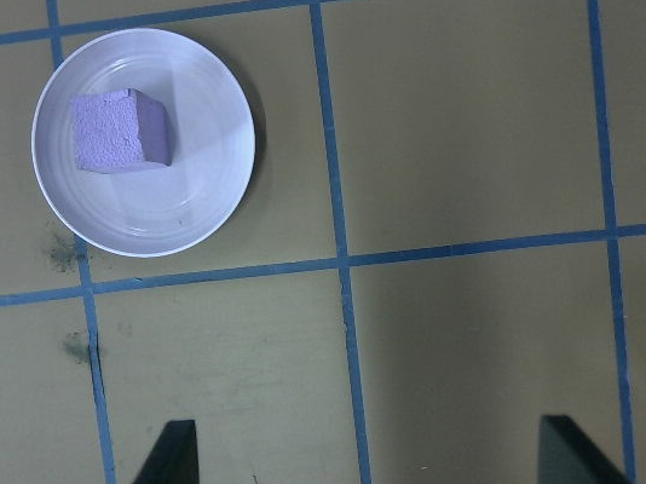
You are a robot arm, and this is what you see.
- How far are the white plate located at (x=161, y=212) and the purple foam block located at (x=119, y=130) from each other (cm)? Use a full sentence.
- In the real scene, the white plate located at (x=161, y=212) and the purple foam block located at (x=119, y=130) are separated by 9.2 centimeters, point to point.
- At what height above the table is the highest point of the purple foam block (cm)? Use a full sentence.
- Measured up from the table, the highest point of the purple foam block is at 6.7 centimeters.
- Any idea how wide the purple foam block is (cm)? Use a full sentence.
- From the image, the width of the purple foam block is estimated at 7.5 centimeters.
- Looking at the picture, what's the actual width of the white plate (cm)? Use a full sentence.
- The span of the white plate from edge to edge is 19.7 centimeters.
